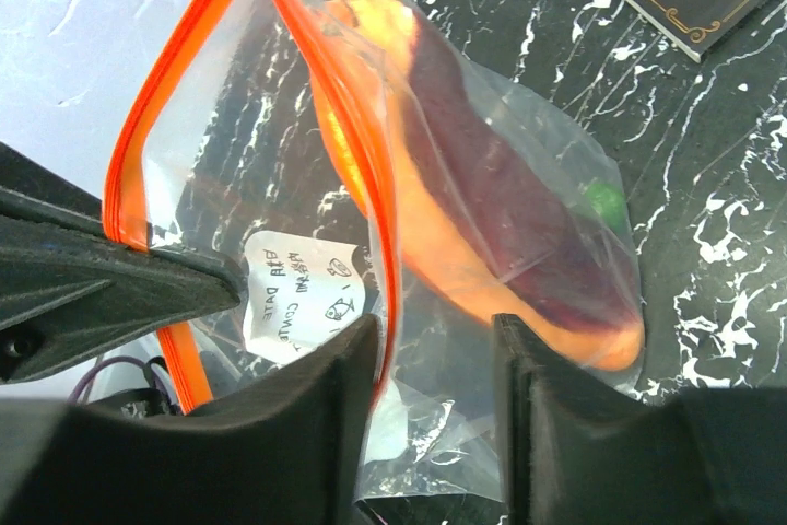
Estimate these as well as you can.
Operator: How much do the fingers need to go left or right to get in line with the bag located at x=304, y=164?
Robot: left: 14.7 centimetres
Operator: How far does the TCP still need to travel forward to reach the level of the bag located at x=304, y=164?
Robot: approximately 31.2 centimetres
